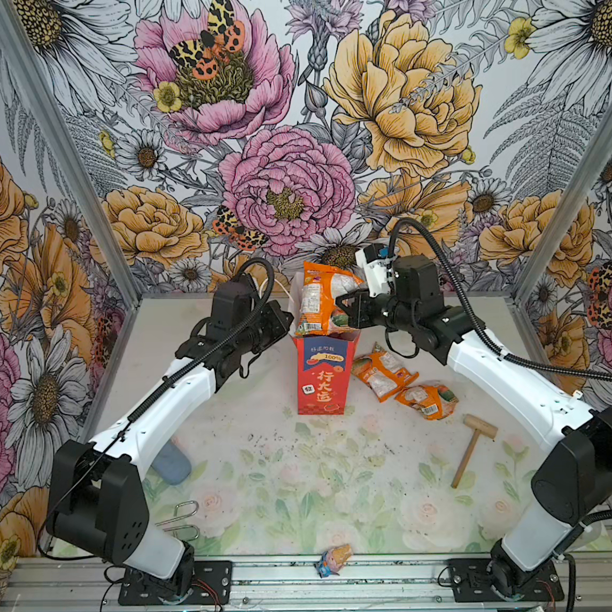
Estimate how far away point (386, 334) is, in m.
0.731
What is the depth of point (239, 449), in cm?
92.7
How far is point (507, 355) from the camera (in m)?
0.530
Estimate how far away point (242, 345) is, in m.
0.681
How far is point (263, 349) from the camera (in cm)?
77.1
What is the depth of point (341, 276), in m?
0.803
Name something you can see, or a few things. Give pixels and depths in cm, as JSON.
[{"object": "wooden mallet", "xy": [480, 426], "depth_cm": 94.2}, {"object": "blue grey oval sponge", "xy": [175, 467], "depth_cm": 87.9}]
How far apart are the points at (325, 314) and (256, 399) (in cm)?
33.7
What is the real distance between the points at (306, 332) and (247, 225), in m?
0.425
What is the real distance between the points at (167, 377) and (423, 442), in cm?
63.1
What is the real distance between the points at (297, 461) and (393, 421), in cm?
25.0
